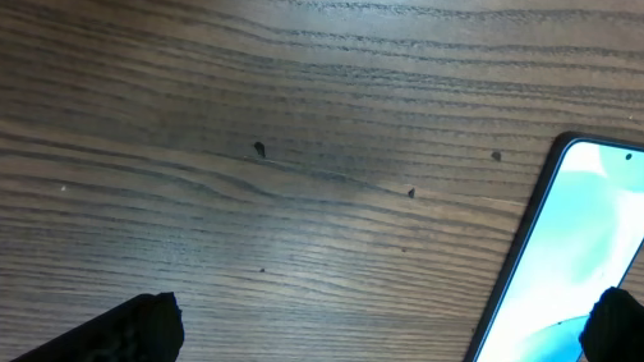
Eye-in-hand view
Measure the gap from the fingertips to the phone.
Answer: I'd put it at 162 millimetres.
